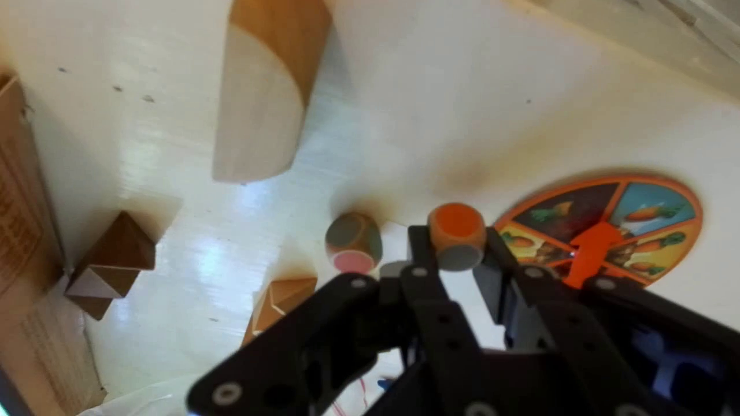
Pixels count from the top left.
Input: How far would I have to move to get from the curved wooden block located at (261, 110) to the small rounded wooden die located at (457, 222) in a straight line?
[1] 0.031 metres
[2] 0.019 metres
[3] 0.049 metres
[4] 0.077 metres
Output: [4] 0.077 metres
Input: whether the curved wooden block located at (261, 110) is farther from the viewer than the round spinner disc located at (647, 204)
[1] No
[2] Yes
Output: [1] No
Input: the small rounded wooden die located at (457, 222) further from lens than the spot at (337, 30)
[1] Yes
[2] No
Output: [1] Yes
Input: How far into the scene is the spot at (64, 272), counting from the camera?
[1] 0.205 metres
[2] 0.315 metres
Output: [1] 0.205 metres
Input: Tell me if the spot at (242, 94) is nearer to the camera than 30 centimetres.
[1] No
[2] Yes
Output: [2] Yes
